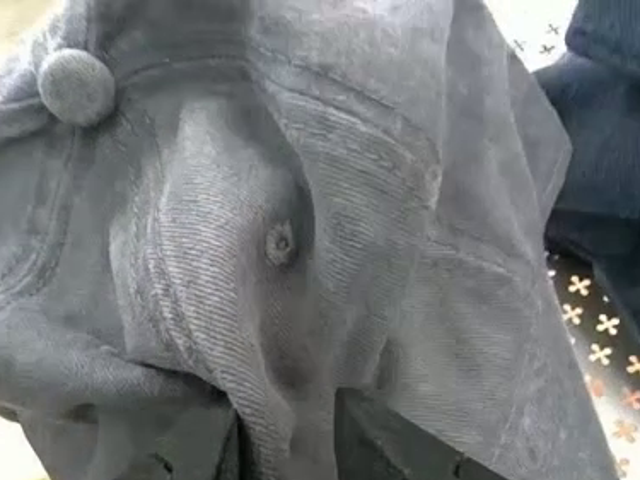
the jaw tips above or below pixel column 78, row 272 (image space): below
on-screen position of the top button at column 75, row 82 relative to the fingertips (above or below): above
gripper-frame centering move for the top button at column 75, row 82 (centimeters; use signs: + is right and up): -5, 6
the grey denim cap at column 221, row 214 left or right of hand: left
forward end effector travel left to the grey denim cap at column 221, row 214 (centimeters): 1
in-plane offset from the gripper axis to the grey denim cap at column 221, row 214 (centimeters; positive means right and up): -1, 4
